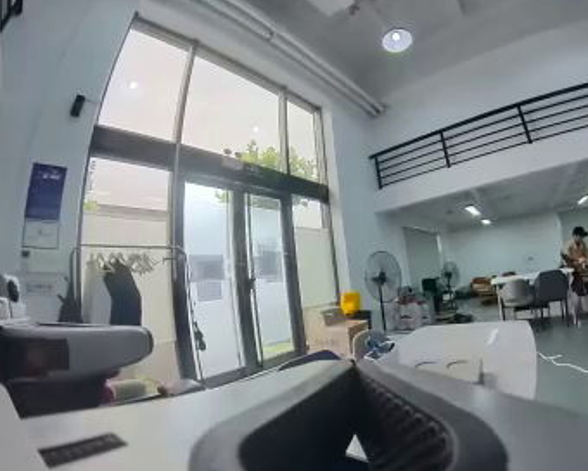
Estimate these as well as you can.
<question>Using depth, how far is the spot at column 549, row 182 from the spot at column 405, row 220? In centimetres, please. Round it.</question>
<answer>That's roughly 295 centimetres.</answer>
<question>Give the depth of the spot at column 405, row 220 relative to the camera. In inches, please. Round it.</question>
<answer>Somewhere near 204 inches.</answer>
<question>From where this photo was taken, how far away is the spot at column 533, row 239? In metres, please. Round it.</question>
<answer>It's about 4.46 metres away.</answer>
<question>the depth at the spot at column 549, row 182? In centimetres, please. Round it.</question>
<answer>Maybe 301 centimetres.</answer>
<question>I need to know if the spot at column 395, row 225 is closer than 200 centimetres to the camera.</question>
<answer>no</answer>
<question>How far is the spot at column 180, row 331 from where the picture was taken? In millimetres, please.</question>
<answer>I'd say 2301 millimetres.</answer>
